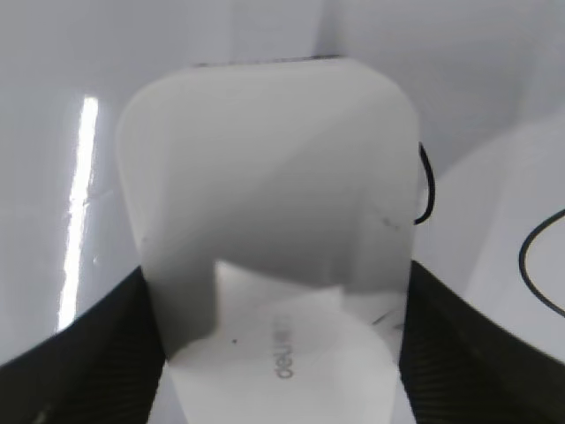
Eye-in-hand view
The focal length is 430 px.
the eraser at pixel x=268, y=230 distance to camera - 9.3 cm
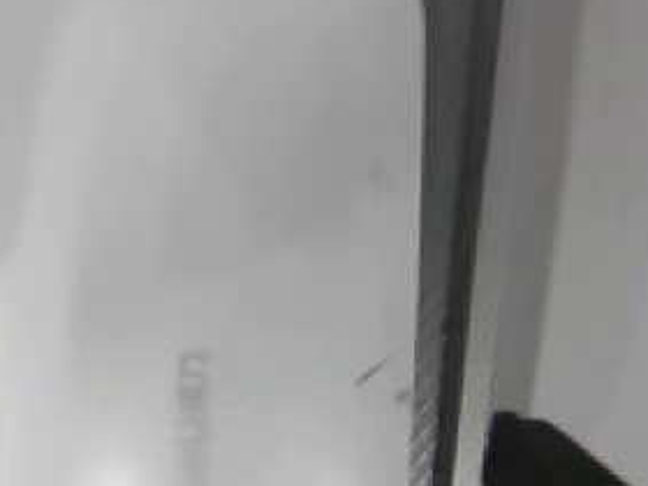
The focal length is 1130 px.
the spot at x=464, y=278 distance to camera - 17.6 cm
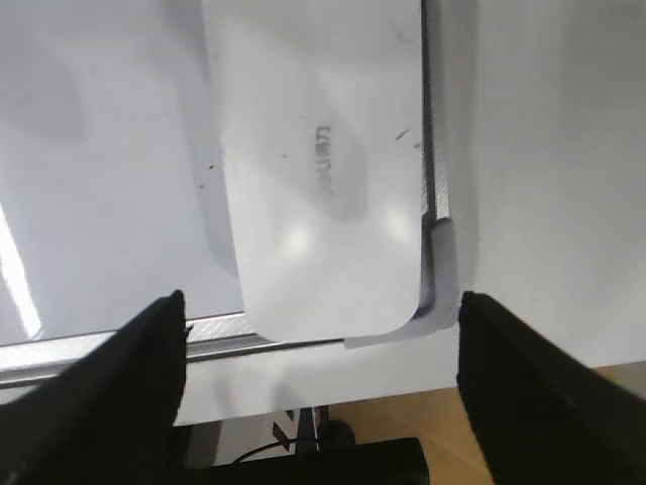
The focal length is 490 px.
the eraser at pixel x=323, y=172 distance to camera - 14.8 cm
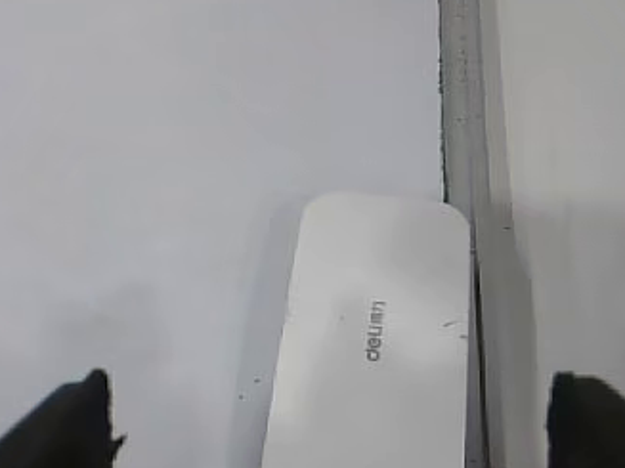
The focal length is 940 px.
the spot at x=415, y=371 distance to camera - 29.7 cm
